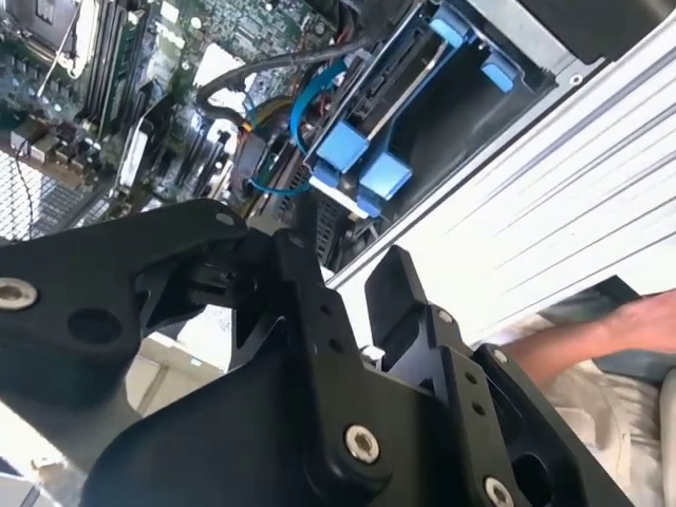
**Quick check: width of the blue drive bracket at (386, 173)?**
2.3 centimeters

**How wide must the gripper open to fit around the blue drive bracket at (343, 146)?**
2.2 centimeters

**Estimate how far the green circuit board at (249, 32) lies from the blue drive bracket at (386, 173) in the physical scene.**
19.4 centimeters

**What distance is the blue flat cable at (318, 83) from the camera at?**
26.4 centimeters

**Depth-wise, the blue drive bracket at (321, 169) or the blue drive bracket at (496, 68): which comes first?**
The blue drive bracket at (496, 68)

